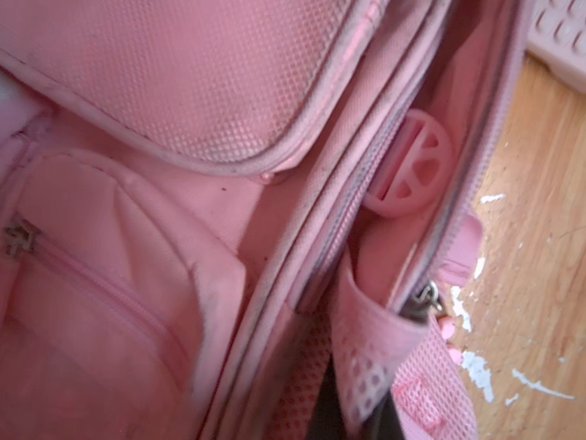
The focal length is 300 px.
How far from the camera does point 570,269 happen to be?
18.6 centimetres

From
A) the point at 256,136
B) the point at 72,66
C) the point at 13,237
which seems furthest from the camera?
the point at 13,237

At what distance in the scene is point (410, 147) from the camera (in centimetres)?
7.9

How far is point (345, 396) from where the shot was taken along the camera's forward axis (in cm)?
6.8

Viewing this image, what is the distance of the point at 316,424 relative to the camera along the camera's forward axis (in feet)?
0.235

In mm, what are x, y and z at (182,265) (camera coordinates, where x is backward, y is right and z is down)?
(-105, -33, 13)

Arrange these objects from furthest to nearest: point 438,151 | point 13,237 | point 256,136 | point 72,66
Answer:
1. point 13,237
2. point 72,66
3. point 256,136
4. point 438,151

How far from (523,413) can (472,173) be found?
217 millimetres

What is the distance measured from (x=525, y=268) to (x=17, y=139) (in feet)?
0.935

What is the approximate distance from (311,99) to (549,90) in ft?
0.713

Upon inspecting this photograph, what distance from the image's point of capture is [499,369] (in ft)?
0.628

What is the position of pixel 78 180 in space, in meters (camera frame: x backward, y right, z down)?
(-0.129, -0.078, -0.015)

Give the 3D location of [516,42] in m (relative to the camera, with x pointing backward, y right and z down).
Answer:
(-0.060, 0.054, -0.040)

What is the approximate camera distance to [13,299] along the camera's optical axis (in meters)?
0.139

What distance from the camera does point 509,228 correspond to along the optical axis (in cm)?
19.0

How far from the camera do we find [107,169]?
0.403ft

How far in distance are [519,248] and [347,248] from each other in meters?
0.178

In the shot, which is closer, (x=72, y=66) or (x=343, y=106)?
(x=343, y=106)

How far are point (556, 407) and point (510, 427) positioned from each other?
0.121 feet

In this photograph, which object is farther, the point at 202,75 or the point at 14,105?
the point at 14,105

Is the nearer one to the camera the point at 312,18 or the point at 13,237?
the point at 312,18

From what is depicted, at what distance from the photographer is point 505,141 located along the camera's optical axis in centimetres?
18.9
